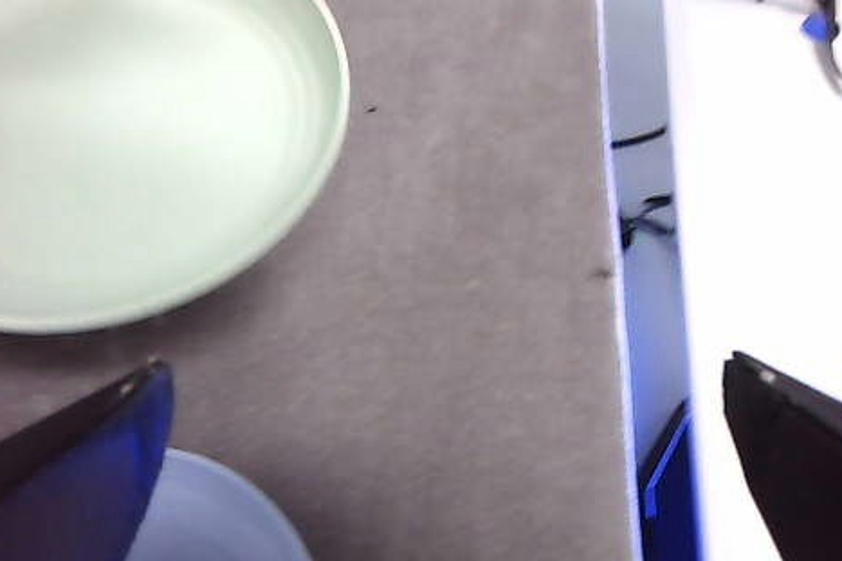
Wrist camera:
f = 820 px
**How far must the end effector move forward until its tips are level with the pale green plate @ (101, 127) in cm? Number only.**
24.1

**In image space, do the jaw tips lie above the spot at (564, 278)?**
no

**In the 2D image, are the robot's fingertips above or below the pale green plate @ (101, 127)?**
below

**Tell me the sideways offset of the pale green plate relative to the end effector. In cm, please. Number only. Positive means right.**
-15.4

